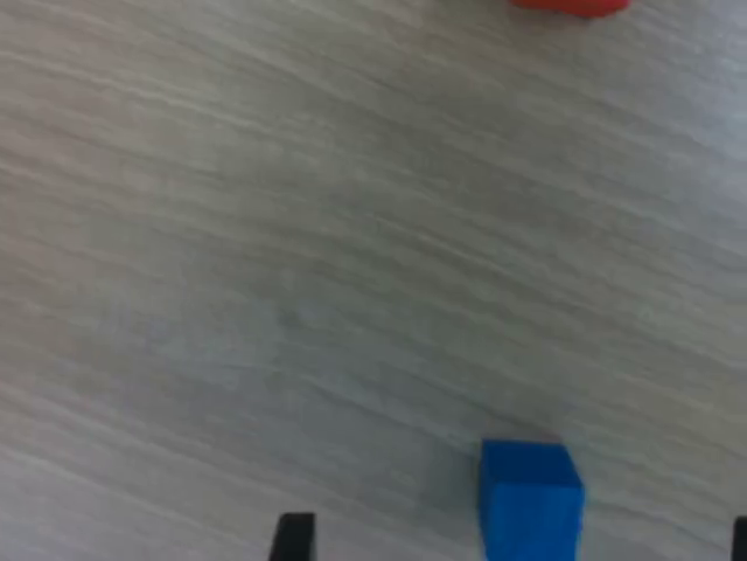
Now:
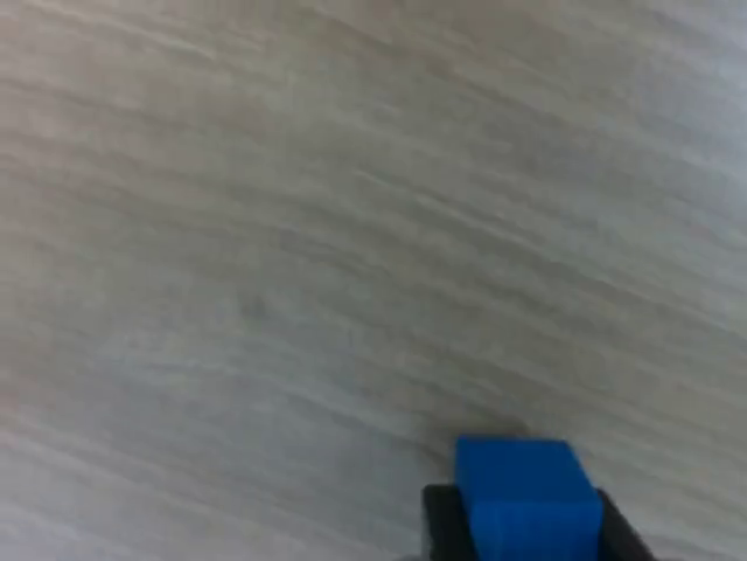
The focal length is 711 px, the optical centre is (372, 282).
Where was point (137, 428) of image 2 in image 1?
[196, 416]
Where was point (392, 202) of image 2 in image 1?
[402, 240]
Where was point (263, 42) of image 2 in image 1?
[305, 120]
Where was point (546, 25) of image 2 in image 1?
[520, 110]
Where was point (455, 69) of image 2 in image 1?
[451, 141]
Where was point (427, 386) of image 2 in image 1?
[428, 383]
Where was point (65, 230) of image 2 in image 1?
[146, 260]
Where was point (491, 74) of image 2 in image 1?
[479, 145]
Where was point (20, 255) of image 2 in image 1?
[109, 279]
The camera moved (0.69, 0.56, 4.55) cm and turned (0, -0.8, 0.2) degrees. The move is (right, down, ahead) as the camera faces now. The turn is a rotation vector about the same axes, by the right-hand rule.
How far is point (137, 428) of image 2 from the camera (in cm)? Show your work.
Match in image 1: (196, 416)
Lens distortion: small
Without the rotation = (196, 416) rotated by (0, 0.8, -0.2) degrees = (207, 416)
Parallax in x = 207 - 137 = 70 px
Pixels from centre = 207 - 372 = -165 px
Depth = (focal length * move right - pixels from centre * move ahead) / parallax = (711 * 0.69 - (-165) * 4.55) / 70 = (490.59 - (-750.75)) / 70 = 1241.34 / 70 = 17.7 cm
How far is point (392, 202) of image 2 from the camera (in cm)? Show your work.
Match in image 1: (402, 240)
Lens distortion: small
Without the rotation = (402, 240) rotated by (0, 0.8, -0.2) degrees = (412, 240)
Parallax in y = 240 - 202 = 38 px
Pixels from centre = 240 - 282 = -42 px
Depth = (focal length * move down - pixels from centre * move ahead) / parallax = (711 * 0.56 - (-42) * 4.55) / 38 = (398.16 - (-191.1)) / 38 = 589.26 / 38 = 15.5 cm
